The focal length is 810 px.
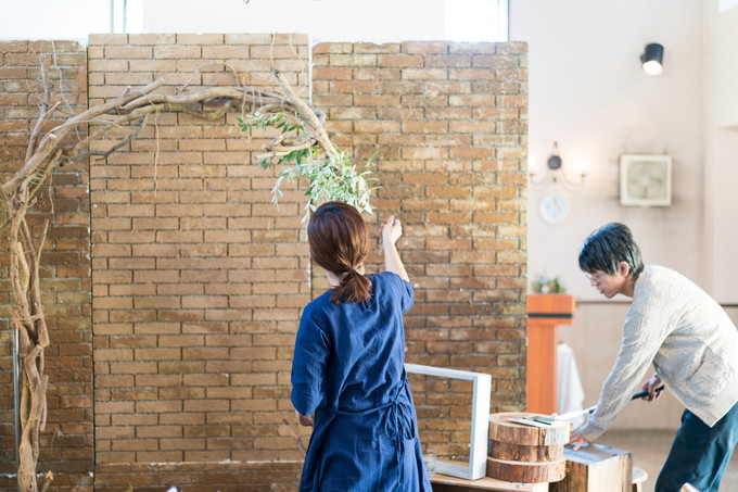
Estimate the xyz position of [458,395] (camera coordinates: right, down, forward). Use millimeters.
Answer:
(507, 848, 4605)

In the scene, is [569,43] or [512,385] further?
[569,43]

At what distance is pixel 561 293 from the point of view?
255 inches

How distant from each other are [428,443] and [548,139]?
3.96m

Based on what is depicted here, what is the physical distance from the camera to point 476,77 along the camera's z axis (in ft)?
14.9

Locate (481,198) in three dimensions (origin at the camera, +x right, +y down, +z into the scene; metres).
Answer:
(0.63, -0.27, 4.57)

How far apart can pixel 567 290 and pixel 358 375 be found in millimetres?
5376

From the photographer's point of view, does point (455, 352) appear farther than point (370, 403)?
Yes

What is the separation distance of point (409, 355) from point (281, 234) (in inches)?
39.2

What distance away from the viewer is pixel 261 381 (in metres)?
4.54

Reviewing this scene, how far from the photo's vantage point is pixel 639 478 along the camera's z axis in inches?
130

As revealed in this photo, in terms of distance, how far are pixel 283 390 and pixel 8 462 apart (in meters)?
1.58

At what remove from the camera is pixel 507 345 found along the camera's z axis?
458cm

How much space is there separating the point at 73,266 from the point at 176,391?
0.90m

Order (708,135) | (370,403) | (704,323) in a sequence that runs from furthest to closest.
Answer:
(708,135) > (704,323) > (370,403)

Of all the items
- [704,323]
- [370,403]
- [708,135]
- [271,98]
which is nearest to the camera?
[370,403]

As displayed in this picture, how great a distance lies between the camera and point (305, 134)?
4.01 metres

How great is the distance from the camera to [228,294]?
14.9 feet

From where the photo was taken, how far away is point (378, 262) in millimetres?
4582

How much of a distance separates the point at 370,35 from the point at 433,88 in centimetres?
202

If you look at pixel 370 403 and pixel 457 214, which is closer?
pixel 370 403

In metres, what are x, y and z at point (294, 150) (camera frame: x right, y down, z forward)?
(-0.33, -0.42, 3.58)

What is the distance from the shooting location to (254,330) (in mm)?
4543
